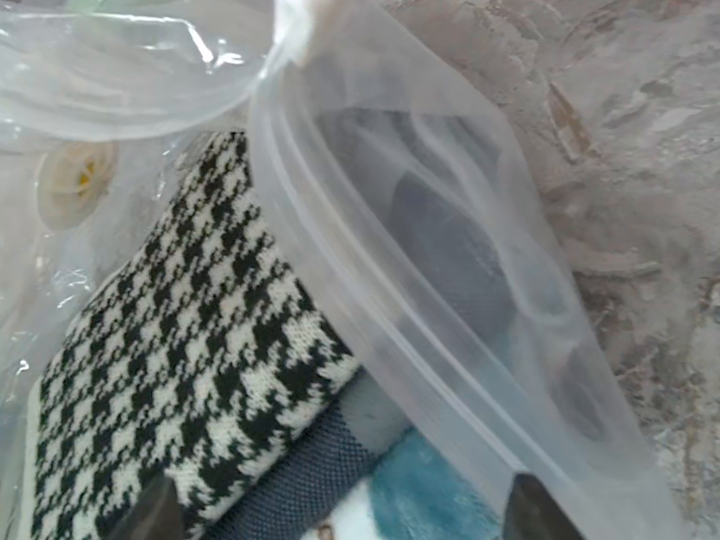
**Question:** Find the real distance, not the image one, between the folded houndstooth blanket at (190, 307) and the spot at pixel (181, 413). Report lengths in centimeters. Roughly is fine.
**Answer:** 5cm.

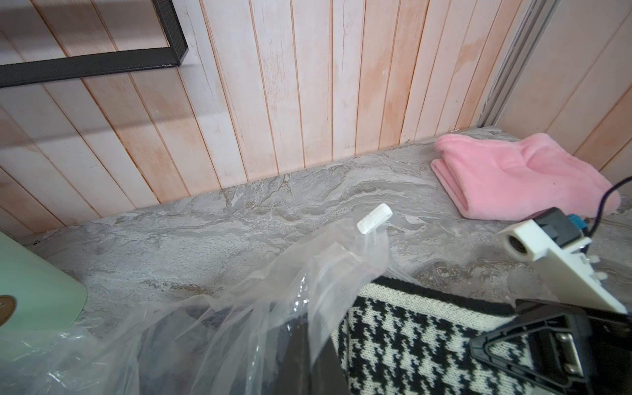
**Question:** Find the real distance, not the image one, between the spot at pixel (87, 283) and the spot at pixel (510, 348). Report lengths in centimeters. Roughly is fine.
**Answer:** 55cm.

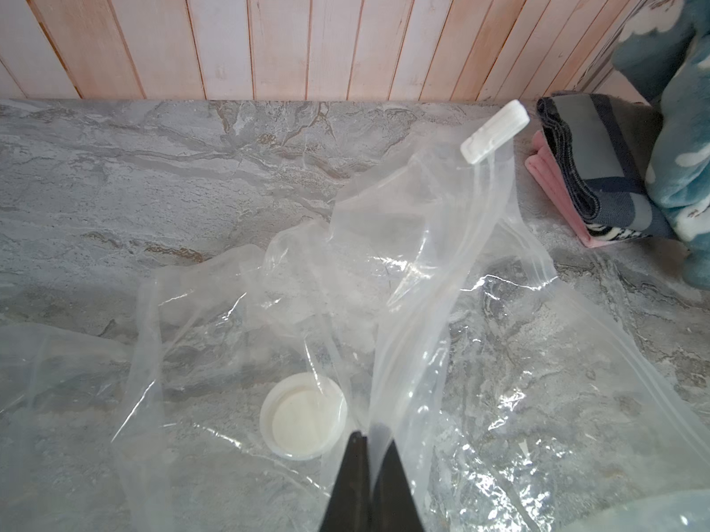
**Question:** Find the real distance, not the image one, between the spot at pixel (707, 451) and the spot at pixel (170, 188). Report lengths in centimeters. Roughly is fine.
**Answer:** 64cm.

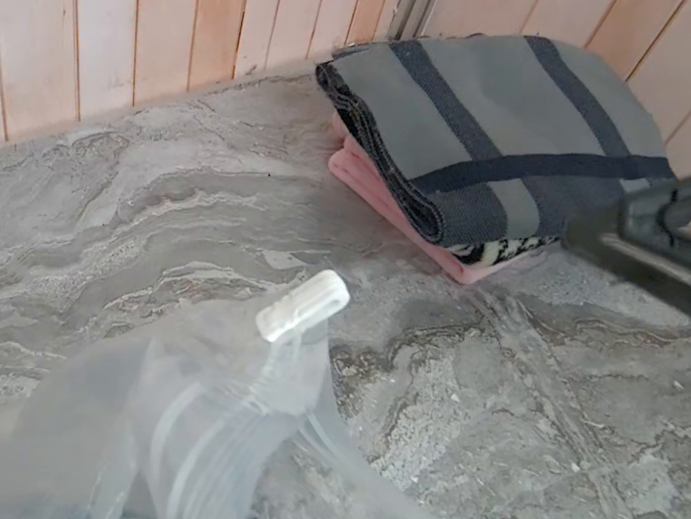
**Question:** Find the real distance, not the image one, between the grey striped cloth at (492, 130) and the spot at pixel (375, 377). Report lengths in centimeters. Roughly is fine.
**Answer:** 22cm.

